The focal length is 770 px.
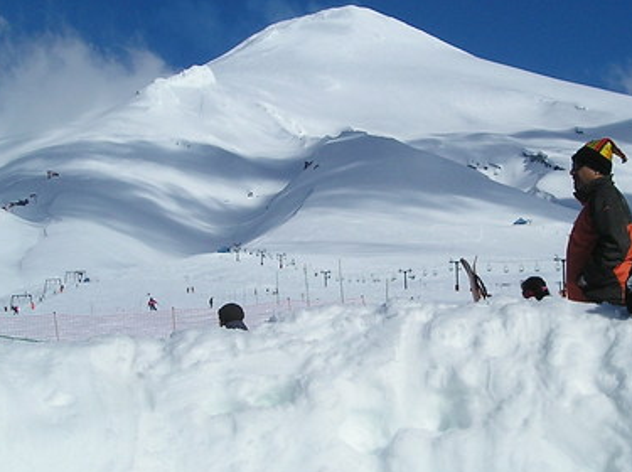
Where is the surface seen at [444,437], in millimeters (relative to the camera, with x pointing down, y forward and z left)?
(959, 3574, -610)

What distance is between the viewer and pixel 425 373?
3782 mm

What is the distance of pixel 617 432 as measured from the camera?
3.26 meters

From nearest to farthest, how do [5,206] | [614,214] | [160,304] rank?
[614,214] < [160,304] < [5,206]

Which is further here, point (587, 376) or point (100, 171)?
point (100, 171)

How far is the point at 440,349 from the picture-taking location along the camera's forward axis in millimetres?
3785

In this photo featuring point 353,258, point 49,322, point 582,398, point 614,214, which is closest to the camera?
point 582,398

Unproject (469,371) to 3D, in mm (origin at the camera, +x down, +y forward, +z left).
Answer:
(664, 3676, -750)

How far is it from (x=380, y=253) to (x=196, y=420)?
30523 mm

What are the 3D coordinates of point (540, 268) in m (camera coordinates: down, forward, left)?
(1.17, 26.58, -7.95)

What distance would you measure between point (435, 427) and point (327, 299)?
1753cm

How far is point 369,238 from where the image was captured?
3932 centimetres

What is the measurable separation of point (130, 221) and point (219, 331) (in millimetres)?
55027

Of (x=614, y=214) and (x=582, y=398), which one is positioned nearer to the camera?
(x=582, y=398)

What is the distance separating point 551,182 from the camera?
66025 millimetres

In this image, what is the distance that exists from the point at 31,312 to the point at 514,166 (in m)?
59.5

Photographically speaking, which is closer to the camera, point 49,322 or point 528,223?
point 49,322

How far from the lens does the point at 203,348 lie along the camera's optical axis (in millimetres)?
4011

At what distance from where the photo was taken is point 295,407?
3760 millimetres

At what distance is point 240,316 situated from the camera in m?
6.87

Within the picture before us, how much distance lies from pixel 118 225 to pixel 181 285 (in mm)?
32339

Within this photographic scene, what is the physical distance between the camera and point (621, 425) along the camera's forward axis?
3.26 meters

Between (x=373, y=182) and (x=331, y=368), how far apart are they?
49.8 metres
